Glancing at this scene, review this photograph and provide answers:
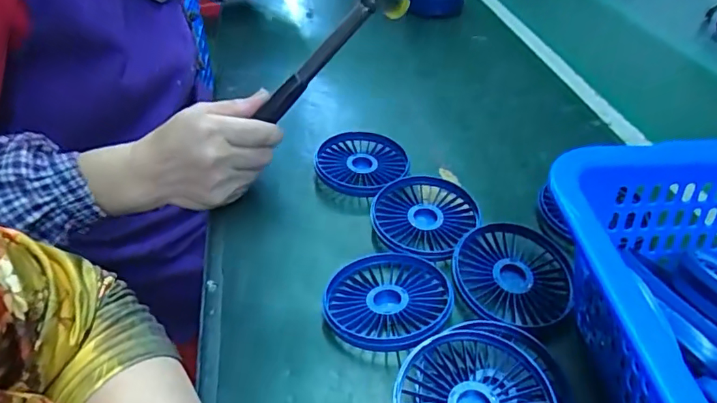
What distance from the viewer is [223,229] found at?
0.420 m

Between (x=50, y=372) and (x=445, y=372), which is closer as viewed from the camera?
(x=50, y=372)

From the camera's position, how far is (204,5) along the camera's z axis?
2.471ft

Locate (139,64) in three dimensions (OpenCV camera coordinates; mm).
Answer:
(-223, -139, 501)

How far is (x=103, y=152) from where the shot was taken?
0.406 meters

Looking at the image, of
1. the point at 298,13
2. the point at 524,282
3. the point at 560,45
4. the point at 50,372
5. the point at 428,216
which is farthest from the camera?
the point at 560,45

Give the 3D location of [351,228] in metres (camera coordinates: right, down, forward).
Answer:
(-0.006, 0.023, 0.415)

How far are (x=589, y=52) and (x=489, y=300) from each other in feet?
3.312

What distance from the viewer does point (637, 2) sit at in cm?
104.1

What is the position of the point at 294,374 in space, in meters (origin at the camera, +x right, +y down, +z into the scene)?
(-0.041, 0.112, 0.318)

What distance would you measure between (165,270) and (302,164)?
0.751ft

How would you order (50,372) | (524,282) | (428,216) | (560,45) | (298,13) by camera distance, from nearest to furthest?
(50,372) → (524,282) → (428,216) → (298,13) → (560,45)

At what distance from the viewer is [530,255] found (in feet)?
1.232

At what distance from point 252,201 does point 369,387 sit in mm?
211

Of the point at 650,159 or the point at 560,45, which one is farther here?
the point at 560,45

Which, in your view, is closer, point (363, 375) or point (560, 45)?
point (363, 375)

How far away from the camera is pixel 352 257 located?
38.0 cm

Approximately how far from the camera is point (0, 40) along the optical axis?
1.235 feet

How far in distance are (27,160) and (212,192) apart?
143 millimetres

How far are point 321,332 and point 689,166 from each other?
0.842 ft

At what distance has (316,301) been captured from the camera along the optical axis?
0.355 meters

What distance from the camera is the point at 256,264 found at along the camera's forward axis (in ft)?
1.269

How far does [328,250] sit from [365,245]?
30 millimetres
